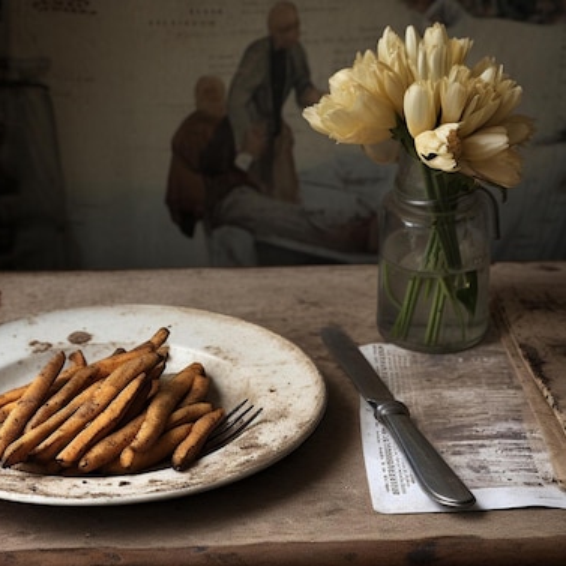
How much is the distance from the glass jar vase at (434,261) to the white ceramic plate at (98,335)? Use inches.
about 9.0 in
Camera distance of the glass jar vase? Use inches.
about 46.7 in
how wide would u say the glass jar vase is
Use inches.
about 2.9 in
